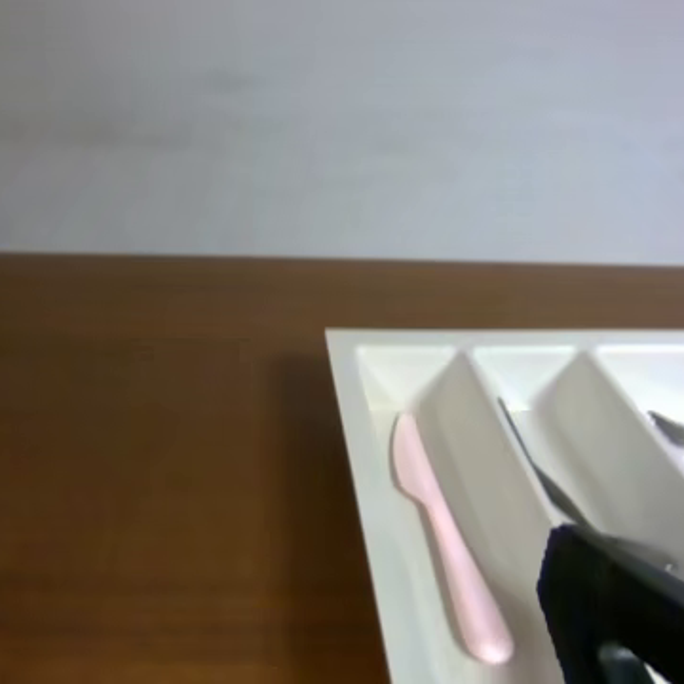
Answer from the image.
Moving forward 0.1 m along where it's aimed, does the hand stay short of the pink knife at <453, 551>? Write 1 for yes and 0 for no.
1
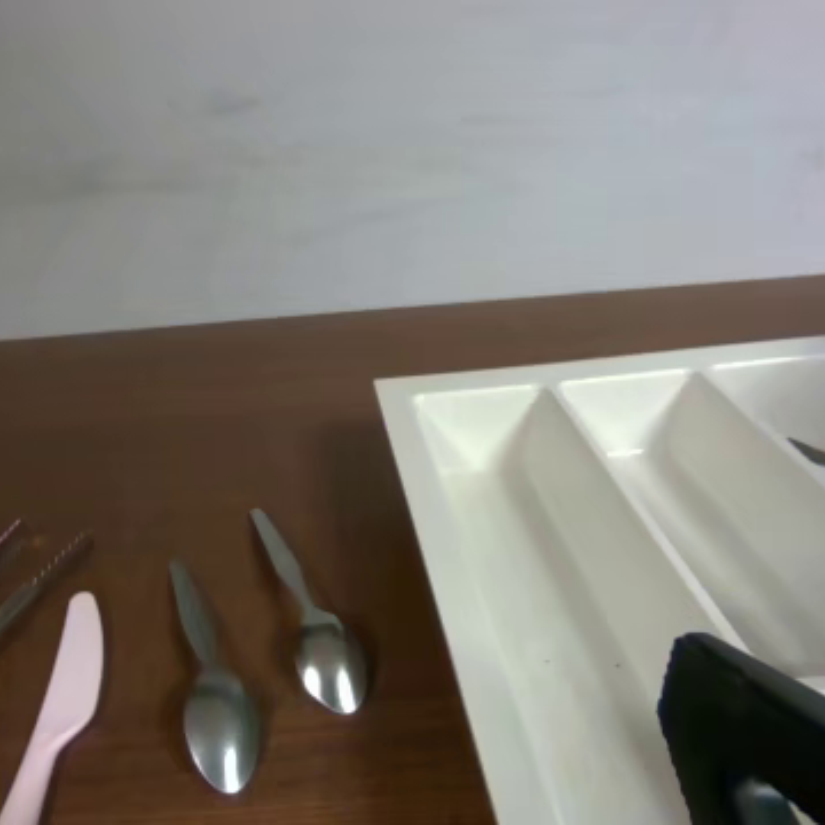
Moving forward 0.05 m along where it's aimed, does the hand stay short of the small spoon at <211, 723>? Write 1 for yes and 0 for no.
1
